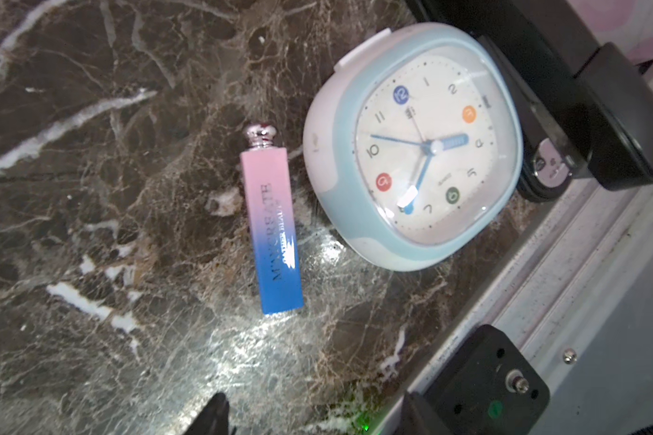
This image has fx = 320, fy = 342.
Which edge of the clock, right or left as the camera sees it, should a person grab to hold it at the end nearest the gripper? Left
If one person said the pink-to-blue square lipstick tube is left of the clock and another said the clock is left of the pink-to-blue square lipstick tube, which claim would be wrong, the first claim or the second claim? The second claim
